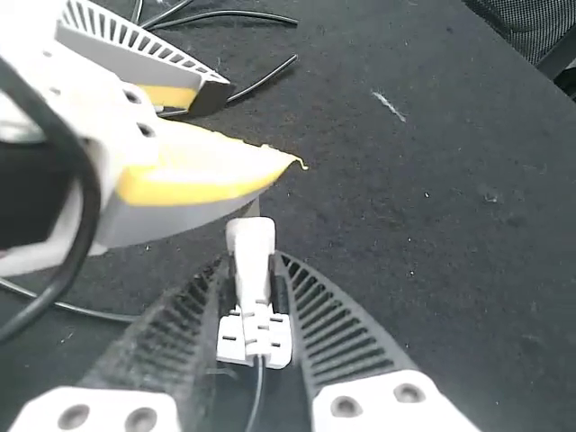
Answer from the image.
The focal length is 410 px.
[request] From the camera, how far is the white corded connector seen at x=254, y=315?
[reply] About 107 millimeters.
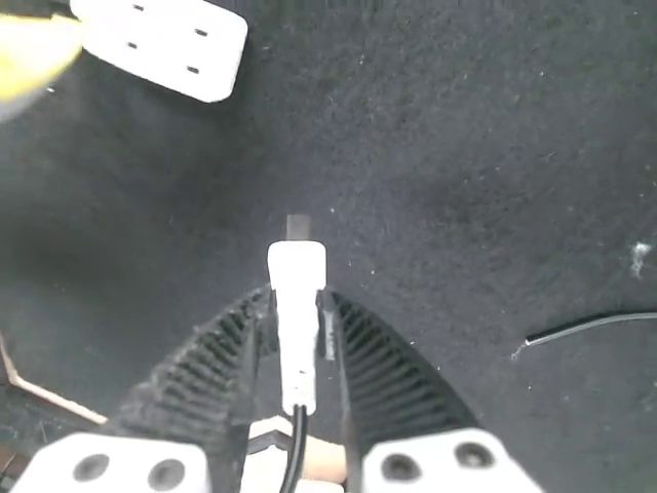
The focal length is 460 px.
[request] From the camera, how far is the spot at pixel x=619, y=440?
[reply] About 231 millimeters.
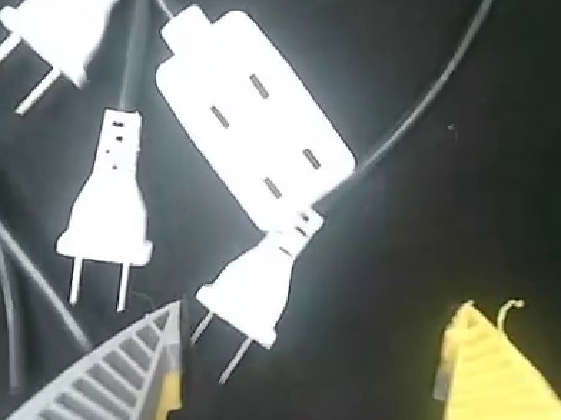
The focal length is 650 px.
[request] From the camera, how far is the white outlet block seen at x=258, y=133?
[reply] About 151 millimeters.
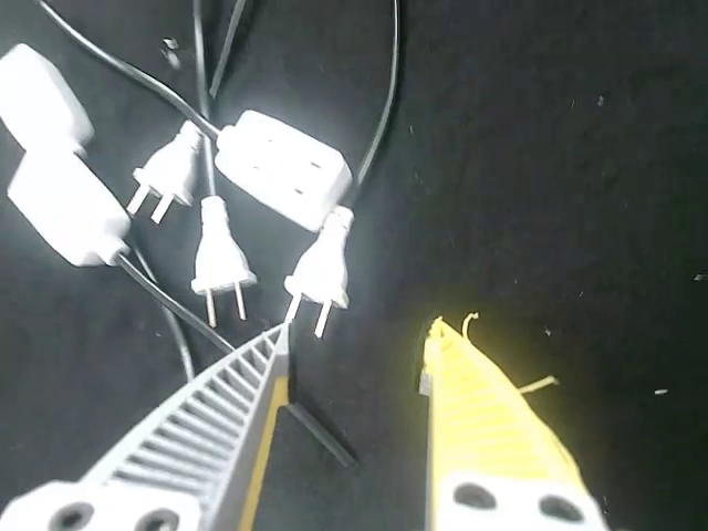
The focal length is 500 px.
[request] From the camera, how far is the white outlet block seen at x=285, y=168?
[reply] About 192 millimeters.
